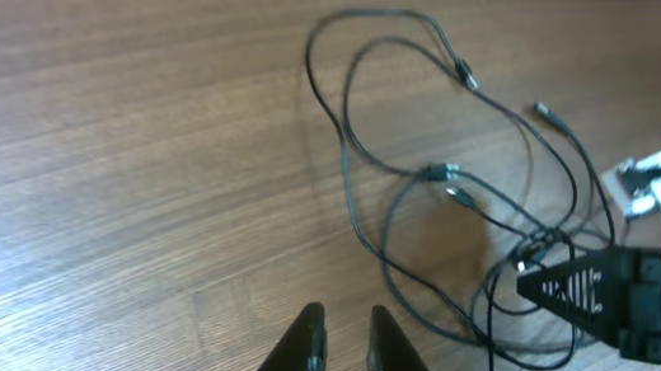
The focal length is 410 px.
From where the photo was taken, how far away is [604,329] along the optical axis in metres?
0.26

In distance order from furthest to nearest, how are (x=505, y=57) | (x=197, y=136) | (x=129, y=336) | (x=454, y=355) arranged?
(x=505, y=57) > (x=454, y=355) > (x=197, y=136) > (x=129, y=336)

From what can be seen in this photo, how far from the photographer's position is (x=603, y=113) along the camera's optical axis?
43.0 centimetres

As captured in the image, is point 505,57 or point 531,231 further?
point 505,57

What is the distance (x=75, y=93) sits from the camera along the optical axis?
298 millimetres

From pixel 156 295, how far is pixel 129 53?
0.585ft

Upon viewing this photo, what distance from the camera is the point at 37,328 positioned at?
0.879ft

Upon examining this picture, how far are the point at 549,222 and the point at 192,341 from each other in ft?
1.08

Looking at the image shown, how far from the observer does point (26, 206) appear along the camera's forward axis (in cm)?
27.8

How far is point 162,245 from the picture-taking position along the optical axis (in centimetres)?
29.5

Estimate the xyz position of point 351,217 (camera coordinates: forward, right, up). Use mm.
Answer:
(334, 17, -26)

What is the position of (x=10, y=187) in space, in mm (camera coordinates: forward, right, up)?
(278, -209, -1)

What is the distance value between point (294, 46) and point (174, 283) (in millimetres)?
210

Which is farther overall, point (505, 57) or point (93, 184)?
point (505, 57)

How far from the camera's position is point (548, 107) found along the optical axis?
0.41m

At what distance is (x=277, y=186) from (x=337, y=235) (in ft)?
0.20

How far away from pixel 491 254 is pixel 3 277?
0.36 meters

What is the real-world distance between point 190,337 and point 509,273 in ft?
0.88

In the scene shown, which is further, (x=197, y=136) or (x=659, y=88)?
(x=659, y=88)

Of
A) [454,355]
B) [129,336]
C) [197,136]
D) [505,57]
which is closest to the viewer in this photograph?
[129,336]

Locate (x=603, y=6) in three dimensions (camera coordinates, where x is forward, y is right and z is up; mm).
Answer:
(462, 321, 210)

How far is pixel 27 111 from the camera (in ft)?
0.95

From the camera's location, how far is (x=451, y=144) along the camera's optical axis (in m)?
0.37
